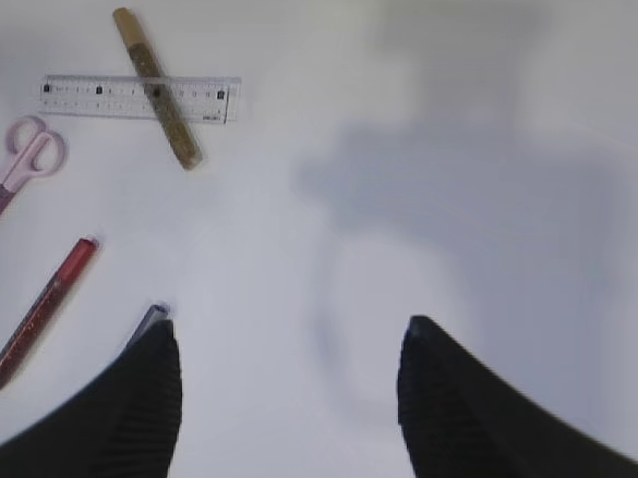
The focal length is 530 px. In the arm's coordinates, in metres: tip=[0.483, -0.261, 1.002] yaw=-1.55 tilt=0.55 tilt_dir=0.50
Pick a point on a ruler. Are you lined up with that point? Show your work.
Ruler: pixel (207, 100)
Going straight down, the gripper lands at: (374, 279)
Offset right in the image ~ -0.109 m
Offset up in the image ~ 0.118 m
Image right, in the arm's axes = (cos(yaw), sin(yaw)) = (cos(-1.55), sin(-1.55)) = (0.021, -1.000)
Image up, in the arm's axes = (-sin(yaw), cos(yaw)) = (1.000, 0.021)
Move = offset right * image right + offset up * image up = -0.109 * (0.021, -1.000) + 0.118 * (1.000, 0.021) = (0.116, 0.111) m
Goal = tip + move = (0.483, -0.261) + (0.116, 0.111) = (0.599, -0.150) m
Length of the move = sqrt(0.116**2 + 0.111**2) = 0.161 m
Lined up (within 0.02 m)? 0.161 >= 0.02, so no
